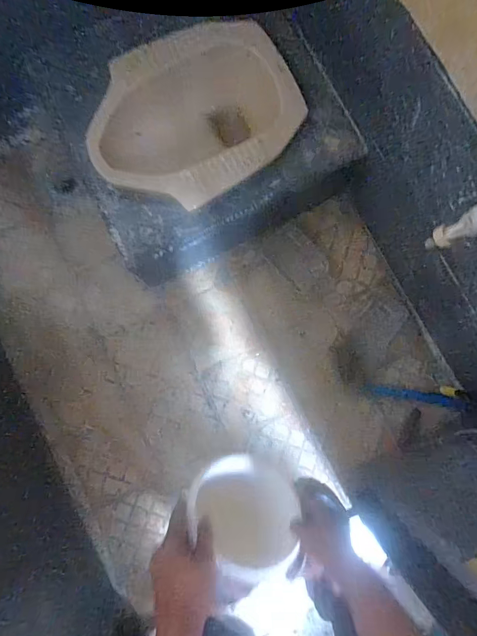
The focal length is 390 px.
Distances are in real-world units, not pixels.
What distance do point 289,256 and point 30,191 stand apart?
771 mm

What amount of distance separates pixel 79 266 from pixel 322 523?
97.0cm

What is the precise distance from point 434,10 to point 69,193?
0.954 meters

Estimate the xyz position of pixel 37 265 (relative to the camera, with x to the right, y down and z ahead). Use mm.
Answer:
(-579, -152, 1115)

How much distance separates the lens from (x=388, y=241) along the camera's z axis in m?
1.021

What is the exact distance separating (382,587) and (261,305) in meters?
0.761

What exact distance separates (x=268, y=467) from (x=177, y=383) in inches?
13.22

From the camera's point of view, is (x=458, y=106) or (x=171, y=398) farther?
(x=171, y=398)

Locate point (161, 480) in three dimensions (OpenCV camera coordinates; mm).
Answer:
(-208, 438, 1044)

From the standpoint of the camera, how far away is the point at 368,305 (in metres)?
1.078

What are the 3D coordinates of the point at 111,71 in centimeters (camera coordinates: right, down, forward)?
(-29.3, -57.2, 89.6)

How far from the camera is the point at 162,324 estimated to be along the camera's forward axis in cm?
109.4

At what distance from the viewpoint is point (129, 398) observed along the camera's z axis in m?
1.075

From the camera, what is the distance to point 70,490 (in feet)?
3.393

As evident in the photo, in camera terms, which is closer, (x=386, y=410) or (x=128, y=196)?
(x=128, y=196)

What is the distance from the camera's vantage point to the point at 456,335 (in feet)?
3.137

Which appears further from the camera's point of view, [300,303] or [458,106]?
[300,303]

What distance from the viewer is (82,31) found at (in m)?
0.954

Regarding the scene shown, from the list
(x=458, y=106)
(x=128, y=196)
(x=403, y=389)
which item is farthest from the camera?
(x=403, y=389)

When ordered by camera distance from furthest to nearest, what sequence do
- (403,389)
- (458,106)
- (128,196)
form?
(403,389) > (128,196) > (458,106)

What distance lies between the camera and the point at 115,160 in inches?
36.53

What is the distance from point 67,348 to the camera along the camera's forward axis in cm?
109.0

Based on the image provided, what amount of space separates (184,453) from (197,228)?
0.599 m
